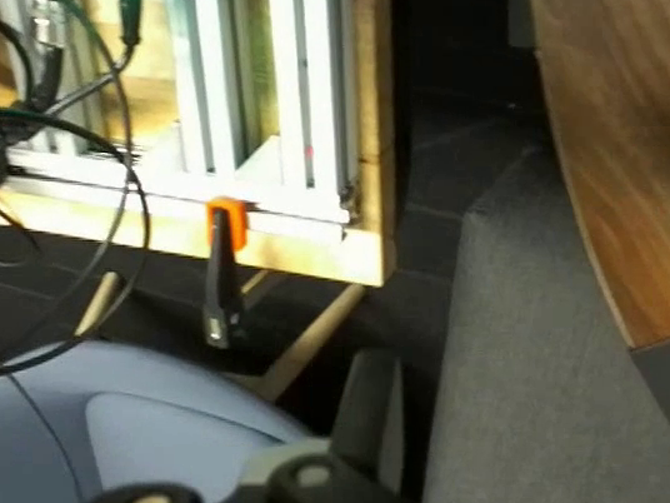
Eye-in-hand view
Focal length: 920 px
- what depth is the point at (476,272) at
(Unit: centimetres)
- Approximately 110.4 cm.
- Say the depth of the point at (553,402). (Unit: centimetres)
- Depth: 115.4 cm.
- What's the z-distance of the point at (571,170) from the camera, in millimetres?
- Depth: 313 mm.
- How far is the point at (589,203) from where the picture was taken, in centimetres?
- It's 31.5 cm away.
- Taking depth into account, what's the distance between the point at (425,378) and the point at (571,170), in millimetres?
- Close to 1144 mm.
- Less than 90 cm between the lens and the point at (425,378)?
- no
